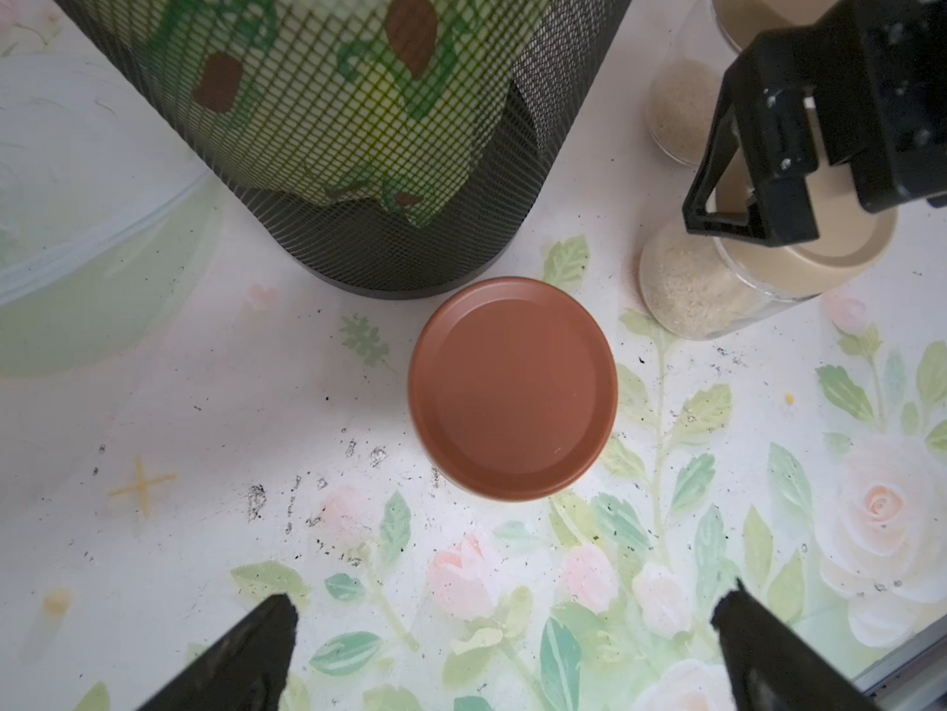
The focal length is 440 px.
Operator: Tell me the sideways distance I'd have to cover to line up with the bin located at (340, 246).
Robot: It comes to 8.8 centimetres to the left.
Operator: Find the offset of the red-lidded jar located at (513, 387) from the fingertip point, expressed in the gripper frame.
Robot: It's 0.0 centimetres to the left, 1.0 centimetres up and 8.2 centimetres forward.
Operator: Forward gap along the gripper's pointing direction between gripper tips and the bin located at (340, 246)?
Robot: About 16.6 centimetres.
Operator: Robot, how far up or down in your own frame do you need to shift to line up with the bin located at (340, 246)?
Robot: Roughly 4.1 centimetres up.
